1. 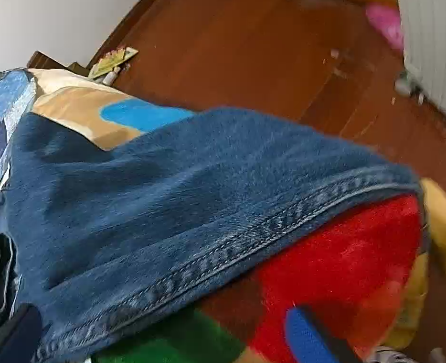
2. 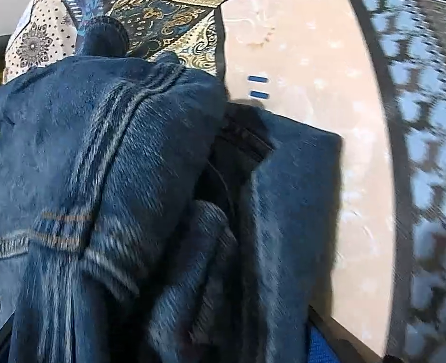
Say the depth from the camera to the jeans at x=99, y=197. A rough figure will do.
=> About 3 in
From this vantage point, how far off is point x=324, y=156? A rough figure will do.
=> About 4 in
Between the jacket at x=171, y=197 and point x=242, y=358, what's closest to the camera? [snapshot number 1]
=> Point x=242, y=358
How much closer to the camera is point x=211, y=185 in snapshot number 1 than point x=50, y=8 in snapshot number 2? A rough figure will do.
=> 11 in
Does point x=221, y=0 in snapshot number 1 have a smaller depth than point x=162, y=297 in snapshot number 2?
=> No
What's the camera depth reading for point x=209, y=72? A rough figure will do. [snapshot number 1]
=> About 40 in
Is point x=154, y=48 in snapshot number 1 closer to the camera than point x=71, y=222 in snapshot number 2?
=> No
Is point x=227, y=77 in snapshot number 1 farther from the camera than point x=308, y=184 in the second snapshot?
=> Yes
